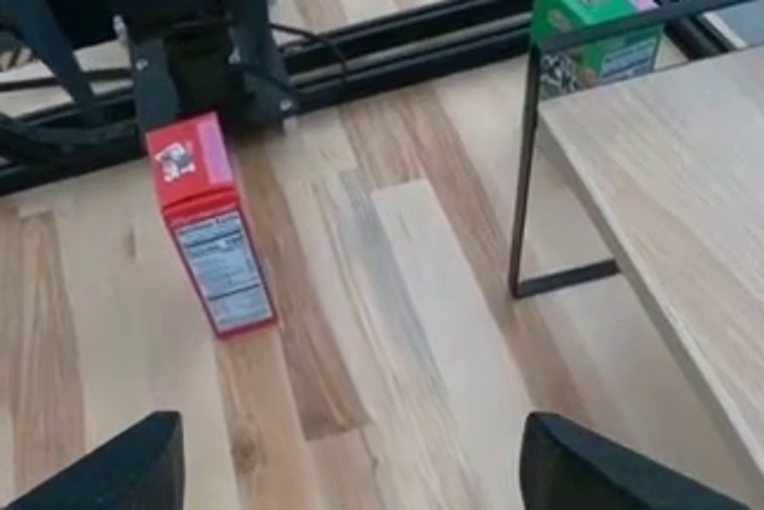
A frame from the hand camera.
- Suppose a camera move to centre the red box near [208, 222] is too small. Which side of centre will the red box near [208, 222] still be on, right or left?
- Left
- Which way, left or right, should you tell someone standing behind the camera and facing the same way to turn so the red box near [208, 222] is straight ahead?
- Left
